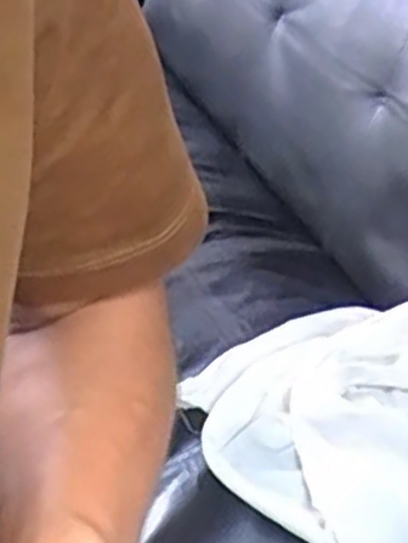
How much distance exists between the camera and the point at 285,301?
1.057m

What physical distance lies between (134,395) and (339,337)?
597mm

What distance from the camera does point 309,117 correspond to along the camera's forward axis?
1377 millimetres

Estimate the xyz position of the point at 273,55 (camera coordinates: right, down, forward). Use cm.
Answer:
(11.9, -35.0, 151.6)

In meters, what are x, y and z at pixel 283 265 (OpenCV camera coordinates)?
(0.110, -0.008, 1.216)

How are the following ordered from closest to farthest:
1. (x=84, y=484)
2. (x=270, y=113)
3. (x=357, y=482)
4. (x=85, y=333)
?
(x=84, y=484) → (x=85, y=333) → (x=357, y=482) → (x=270, y=113)

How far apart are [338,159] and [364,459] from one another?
62.2 cm

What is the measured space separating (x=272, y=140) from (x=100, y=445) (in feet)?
3.828

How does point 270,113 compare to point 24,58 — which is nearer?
point 24,58

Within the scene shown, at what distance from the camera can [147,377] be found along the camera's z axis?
1.227 ft

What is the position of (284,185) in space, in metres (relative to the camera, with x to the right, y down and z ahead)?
(0.128, -0.133, 1.410)

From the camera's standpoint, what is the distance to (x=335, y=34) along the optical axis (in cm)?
136.2

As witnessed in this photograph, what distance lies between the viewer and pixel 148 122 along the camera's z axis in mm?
341

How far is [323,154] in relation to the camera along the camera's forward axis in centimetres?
132.4

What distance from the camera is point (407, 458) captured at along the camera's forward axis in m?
0.727

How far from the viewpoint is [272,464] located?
81.4cm

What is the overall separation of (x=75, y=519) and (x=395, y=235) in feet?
2.904

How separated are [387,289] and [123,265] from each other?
79.2 cm

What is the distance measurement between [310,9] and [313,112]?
18.7cm

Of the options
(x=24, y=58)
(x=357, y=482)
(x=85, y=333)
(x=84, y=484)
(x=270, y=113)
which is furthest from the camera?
(x=270, y=113)

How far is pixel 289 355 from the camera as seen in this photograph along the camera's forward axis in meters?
0.917

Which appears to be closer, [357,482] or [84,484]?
[84,484]
